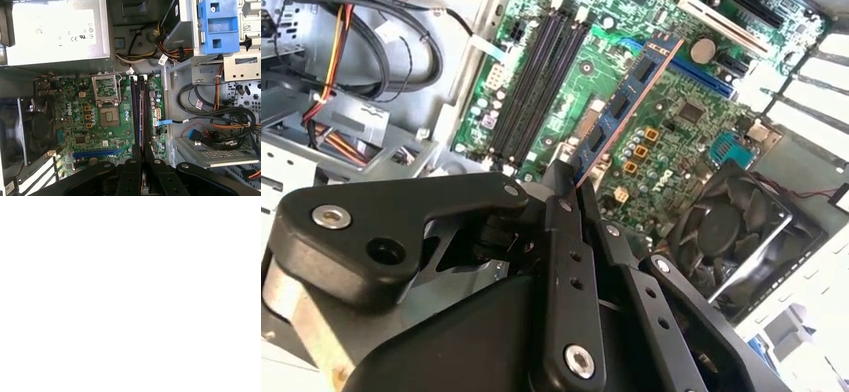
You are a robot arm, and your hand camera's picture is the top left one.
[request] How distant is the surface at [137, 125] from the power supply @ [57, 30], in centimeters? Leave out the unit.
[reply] 23.0
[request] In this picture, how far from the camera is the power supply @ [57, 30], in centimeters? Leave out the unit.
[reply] 20.0
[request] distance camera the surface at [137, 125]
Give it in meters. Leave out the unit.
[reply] 0.348
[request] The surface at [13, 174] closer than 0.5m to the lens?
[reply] Yes.
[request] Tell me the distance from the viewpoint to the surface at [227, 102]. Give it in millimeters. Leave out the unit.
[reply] 363
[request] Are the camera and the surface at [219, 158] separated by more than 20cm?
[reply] Yes.
